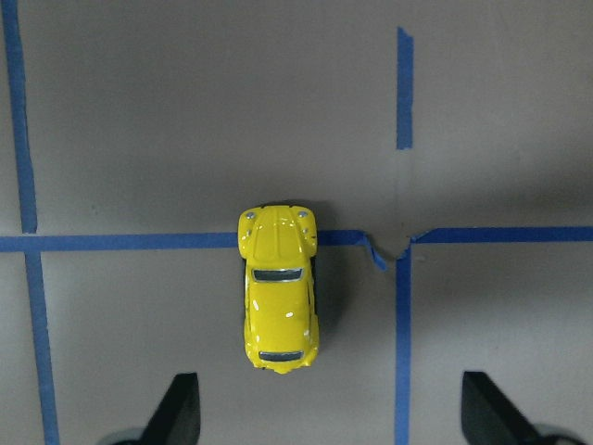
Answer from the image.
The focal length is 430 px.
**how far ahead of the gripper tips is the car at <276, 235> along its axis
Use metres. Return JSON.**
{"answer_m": 0.098}

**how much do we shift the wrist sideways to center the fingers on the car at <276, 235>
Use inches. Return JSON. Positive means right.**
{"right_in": -1.0}

